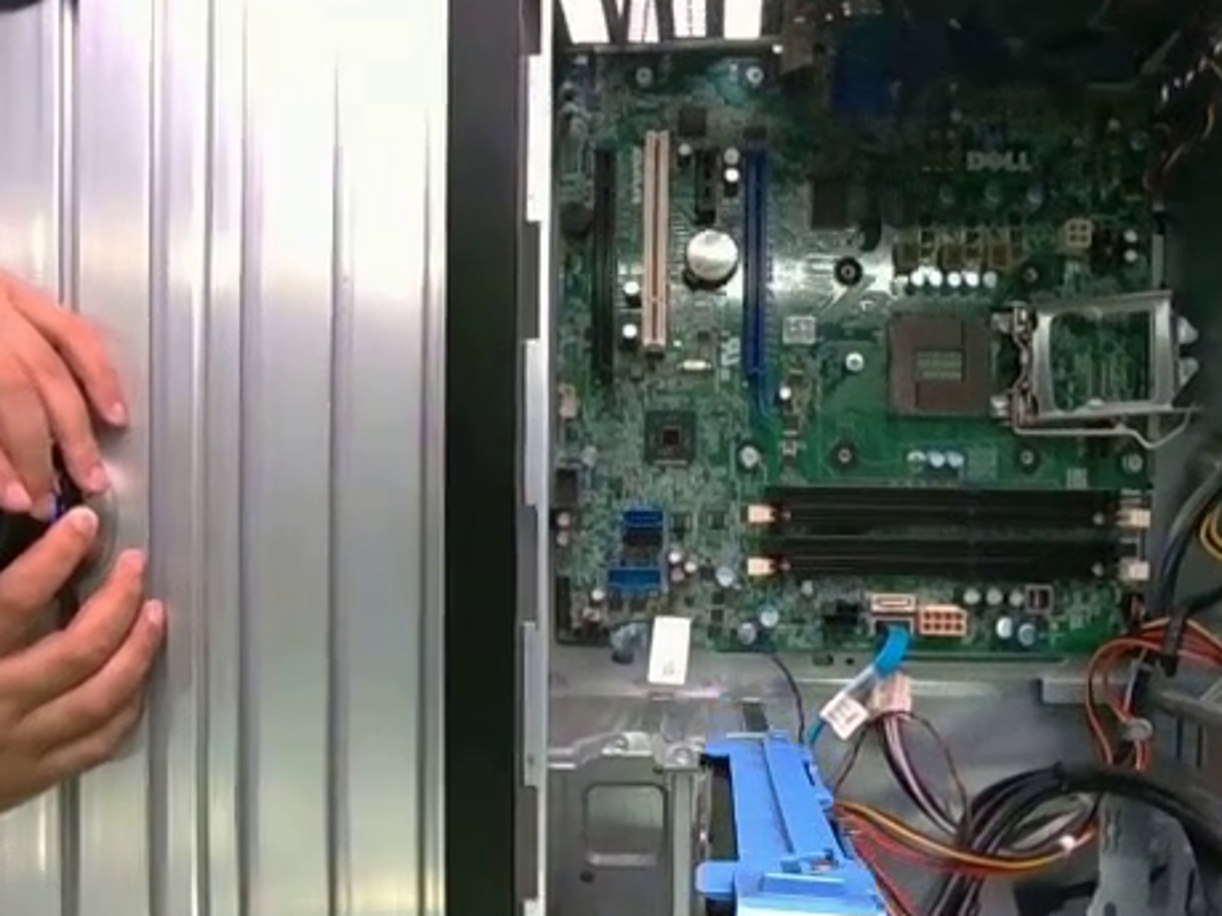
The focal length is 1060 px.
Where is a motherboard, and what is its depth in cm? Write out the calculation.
Pixel: (869, 344)
Edges: (852, 644), (870, 91)
Apparent span = √((870 - 852)² + (644 - 91)²) = 553 px
Actual span ≈ 22.5 cm
Distance from the camera = focal length × actual span / apparent span = 1060 × 22.5 / 553 = 43.1 cm
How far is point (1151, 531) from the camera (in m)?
0.438
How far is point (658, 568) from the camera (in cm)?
43.0
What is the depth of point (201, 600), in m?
0.456
